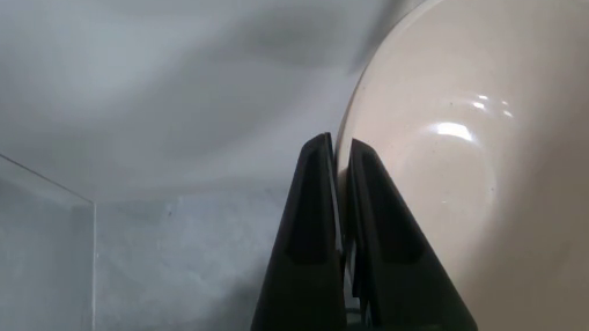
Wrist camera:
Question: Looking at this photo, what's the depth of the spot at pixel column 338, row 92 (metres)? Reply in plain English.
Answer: 0.315 m from the camera.

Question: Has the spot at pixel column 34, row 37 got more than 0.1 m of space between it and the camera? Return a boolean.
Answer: true

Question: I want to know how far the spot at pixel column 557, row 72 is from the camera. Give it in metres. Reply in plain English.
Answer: Somewhere near 0.137 m.

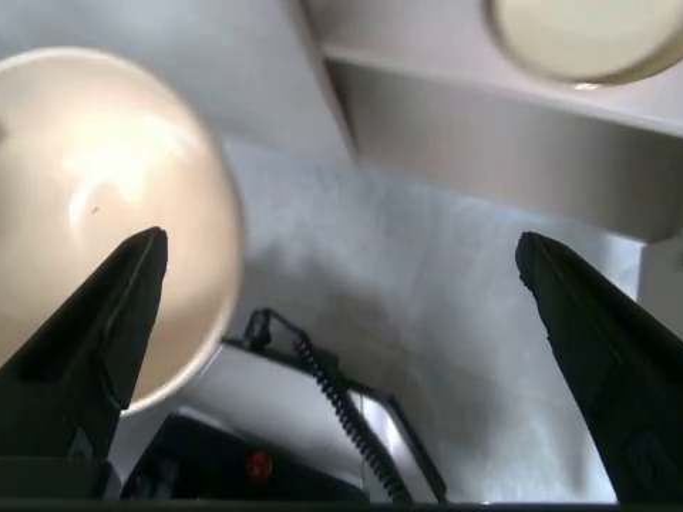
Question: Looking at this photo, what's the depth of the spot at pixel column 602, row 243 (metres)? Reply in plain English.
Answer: 0.688 m from the camera.

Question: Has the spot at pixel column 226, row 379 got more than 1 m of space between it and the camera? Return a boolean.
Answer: false

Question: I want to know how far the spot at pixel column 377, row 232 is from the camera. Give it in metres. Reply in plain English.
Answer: Somewhere near 0.745 m.

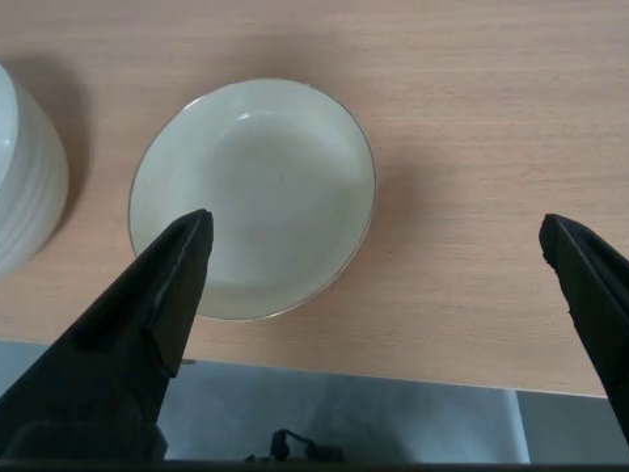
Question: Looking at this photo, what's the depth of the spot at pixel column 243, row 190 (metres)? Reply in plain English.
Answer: 0.255 m from the camera.

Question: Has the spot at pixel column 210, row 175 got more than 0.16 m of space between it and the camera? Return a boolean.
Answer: true

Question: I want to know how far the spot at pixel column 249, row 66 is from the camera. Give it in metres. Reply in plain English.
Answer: Somewhere near 0.288 m.

